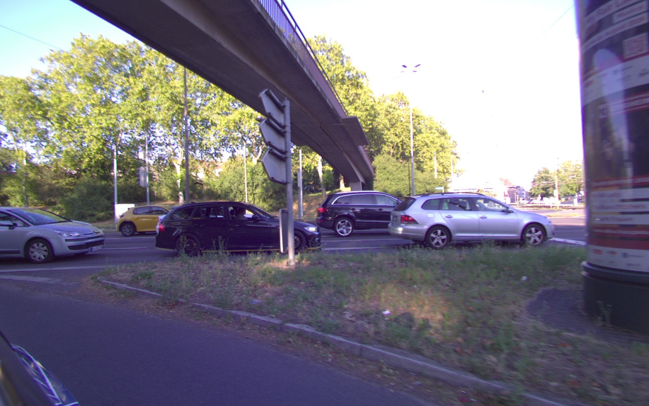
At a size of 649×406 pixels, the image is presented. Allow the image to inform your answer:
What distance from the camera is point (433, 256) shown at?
22.2ft

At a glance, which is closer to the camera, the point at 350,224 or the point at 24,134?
the point at 350,224

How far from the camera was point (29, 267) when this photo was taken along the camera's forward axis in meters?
7.94

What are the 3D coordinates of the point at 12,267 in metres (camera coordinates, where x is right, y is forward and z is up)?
(-7.40, 8.03, -1.49)

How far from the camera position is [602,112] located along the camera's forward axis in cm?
361

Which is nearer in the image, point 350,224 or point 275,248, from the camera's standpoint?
point 275,248

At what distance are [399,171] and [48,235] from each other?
4502 centimetres

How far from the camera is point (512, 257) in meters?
6.84

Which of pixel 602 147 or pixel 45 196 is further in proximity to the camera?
pixel 45 196

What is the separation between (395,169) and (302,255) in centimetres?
4252

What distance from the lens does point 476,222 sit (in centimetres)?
921

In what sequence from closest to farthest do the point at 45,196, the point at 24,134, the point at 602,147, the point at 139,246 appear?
the point at 602,147 → the point at 139,246 → the point at 24,134 → the point at 45,196

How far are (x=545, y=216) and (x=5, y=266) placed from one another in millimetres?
13857

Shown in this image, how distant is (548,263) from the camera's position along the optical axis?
629 cm

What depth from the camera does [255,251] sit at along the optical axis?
899cm

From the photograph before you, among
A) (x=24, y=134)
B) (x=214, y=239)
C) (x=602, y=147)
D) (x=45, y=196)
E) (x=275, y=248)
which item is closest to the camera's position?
(x=602, y=147)

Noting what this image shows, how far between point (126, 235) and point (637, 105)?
59.0ft

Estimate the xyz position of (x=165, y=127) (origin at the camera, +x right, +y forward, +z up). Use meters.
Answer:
(-21.98, 47.09, 10.11)

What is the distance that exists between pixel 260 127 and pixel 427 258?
12.4 ft

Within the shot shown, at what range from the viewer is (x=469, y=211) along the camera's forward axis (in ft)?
30.3

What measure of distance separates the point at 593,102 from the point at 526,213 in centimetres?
621

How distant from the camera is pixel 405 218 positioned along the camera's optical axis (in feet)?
31.0

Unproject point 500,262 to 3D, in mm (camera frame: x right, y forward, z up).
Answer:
(3166, 6270, -1036)
